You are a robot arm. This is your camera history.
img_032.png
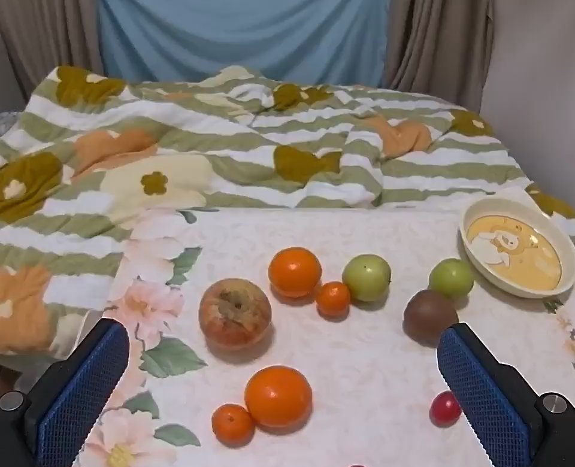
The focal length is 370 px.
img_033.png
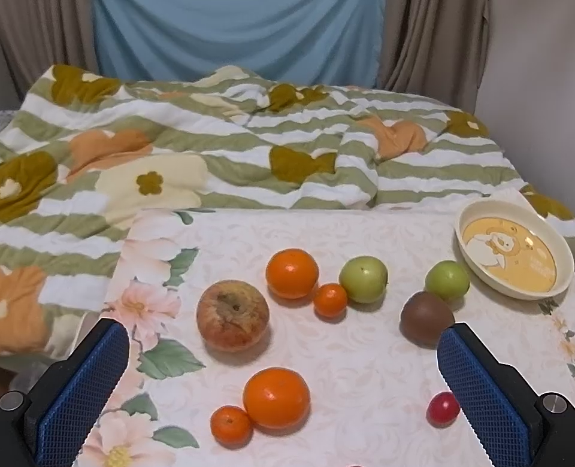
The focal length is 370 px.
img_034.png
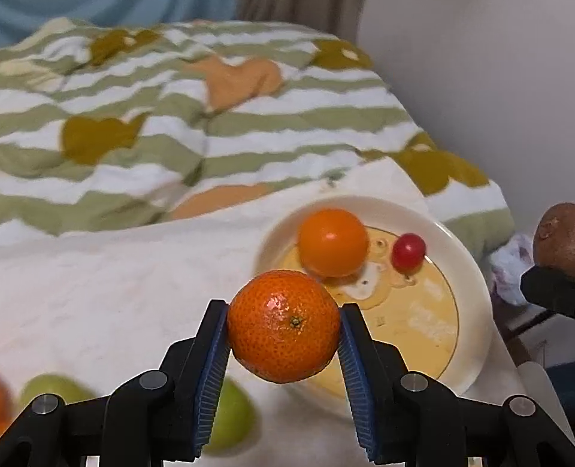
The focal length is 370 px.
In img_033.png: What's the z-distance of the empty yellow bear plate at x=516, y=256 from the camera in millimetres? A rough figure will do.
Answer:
467 millimetres
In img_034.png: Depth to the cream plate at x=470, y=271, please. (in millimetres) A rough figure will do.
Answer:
291 millimetres
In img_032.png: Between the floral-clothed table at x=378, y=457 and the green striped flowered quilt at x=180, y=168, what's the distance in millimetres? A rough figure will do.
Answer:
769 millimetres
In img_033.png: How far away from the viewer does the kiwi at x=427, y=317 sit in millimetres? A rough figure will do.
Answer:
359 millimetres
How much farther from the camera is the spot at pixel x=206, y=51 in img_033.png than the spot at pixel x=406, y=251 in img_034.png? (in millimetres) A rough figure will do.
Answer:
1189 millimetres
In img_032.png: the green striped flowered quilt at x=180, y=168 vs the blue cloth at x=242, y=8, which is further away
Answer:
the blue cloth
